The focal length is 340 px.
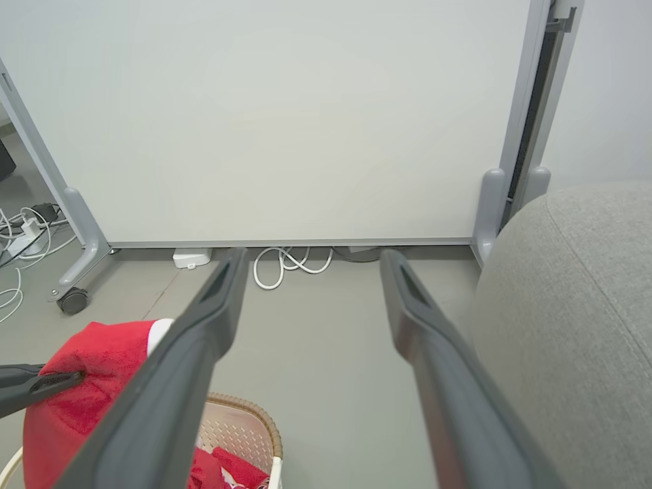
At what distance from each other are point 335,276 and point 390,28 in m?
0.507

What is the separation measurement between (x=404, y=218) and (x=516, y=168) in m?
0.236

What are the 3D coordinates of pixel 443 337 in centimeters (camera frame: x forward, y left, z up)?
(7.3, -2.5, -2.0)

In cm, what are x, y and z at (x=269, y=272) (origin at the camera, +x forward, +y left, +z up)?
(82.1, 14.4, -7.0)

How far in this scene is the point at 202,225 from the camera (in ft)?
2.596

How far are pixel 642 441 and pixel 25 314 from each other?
1.114 metres

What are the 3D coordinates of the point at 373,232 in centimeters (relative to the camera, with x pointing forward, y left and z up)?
(75.5, -10.6, 2.7)

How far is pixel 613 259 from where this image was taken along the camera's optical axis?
0.267 meters

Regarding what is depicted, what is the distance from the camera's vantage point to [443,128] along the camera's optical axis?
600 mm

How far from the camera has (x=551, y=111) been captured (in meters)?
0.565

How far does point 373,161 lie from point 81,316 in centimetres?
76.1

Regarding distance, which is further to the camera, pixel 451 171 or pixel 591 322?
pixel 451 171

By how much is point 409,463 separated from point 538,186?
21.38 inches

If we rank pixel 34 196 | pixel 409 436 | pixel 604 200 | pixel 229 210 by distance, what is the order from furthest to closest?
pixel 34 196 → pixel 229 210 → pixel 409 436 → pixel 604 200

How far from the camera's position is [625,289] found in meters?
0.242

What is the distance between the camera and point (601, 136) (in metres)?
0.578

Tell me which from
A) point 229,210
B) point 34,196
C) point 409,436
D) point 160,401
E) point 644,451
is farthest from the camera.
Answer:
point 34,196

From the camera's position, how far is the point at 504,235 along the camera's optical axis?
16.27 inches

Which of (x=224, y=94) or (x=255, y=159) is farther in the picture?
(x=255, y=159)

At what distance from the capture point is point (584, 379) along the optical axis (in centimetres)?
23.2

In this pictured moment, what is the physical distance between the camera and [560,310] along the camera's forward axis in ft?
0.903

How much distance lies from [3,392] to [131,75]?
0.604 metres

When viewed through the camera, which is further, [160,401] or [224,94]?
[224,94]
